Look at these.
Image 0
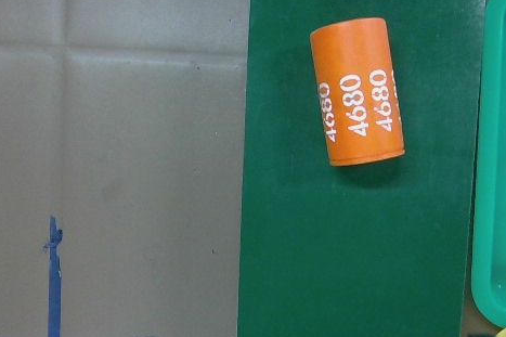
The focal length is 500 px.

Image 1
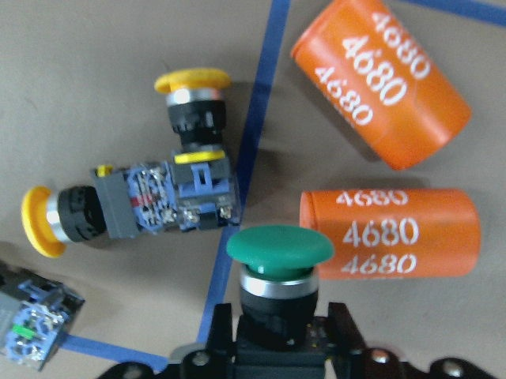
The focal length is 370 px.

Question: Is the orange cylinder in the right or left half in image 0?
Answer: right

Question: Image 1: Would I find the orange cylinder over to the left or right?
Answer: right

